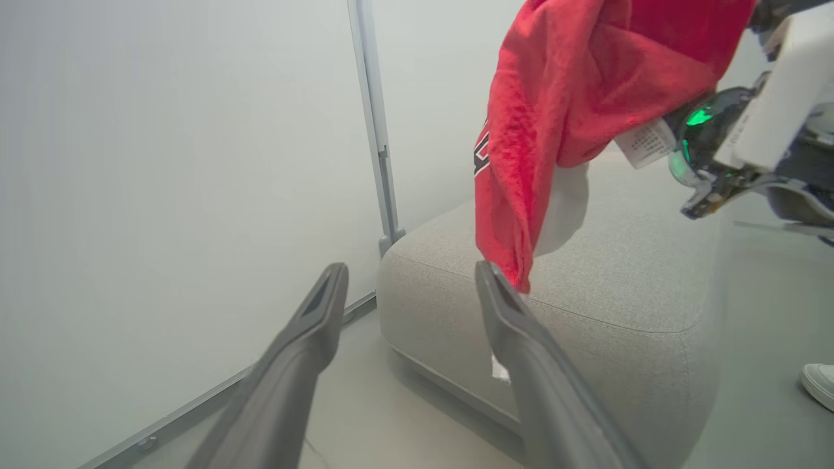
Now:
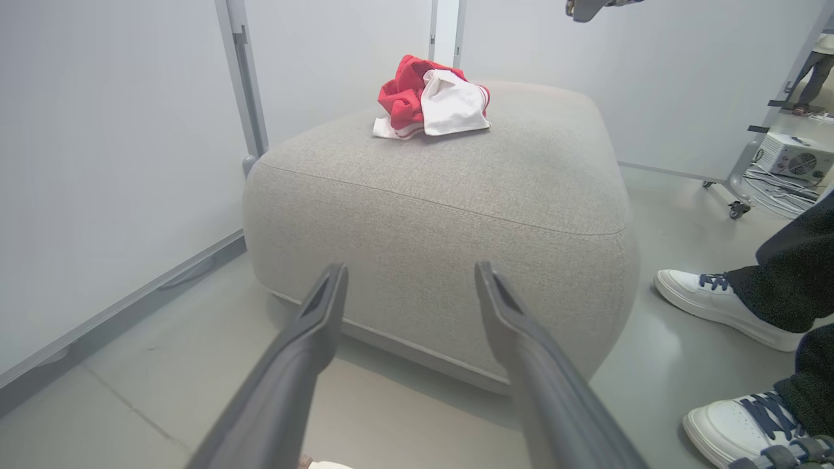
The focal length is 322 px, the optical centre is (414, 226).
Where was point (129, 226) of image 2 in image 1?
[304, 289]
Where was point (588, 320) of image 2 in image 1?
[655, 412]
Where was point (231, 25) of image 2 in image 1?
[377, 146]
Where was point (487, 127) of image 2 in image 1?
[575, 222]
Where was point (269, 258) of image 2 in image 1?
[393, 322]
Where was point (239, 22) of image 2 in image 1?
[382, 143]
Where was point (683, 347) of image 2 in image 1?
[828, 462]
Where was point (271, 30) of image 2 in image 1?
[403, 143]
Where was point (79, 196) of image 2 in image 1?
[279, 268]
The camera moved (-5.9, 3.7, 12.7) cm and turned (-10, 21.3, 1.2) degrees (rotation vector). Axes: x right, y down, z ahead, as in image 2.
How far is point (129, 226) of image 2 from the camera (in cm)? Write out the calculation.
Same point in image 1: (304, 289)
Lens distortion: too large to triangulate
Depth by eye ≈ 56.6 cm
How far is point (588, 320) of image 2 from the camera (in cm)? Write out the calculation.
Same point in image 1: (655, 412)
Lens distortion: too large to triangulate
Depth by eye ≈ 33.9 cm
